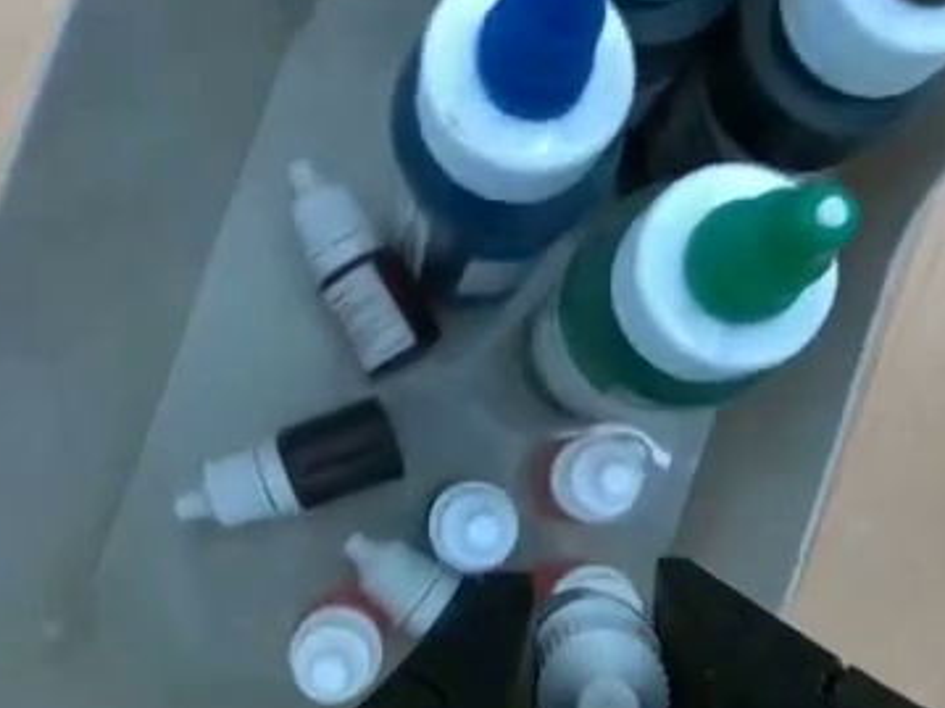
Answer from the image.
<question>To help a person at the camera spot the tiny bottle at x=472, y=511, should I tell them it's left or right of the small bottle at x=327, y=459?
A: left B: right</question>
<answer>B</answer>
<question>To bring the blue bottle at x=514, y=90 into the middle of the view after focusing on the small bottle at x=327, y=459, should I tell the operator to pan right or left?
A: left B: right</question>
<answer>B</answer>
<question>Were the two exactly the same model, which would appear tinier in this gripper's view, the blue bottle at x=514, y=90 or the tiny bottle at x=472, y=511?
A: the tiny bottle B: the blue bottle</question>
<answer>A</answer>
